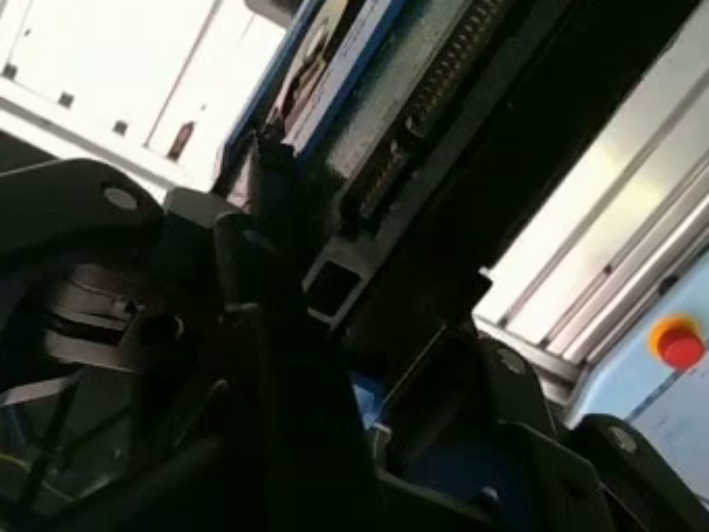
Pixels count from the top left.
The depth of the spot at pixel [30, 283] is ninety-one millimetres.
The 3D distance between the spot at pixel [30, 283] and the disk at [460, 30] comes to sixty-seven millimetres.
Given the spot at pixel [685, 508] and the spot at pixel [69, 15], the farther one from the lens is the spot at pixel [69, 15].
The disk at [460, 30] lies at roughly one hundred sixteen millimetres from the camera.
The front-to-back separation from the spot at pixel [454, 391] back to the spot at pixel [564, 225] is four hundred eighty-two millimetres.
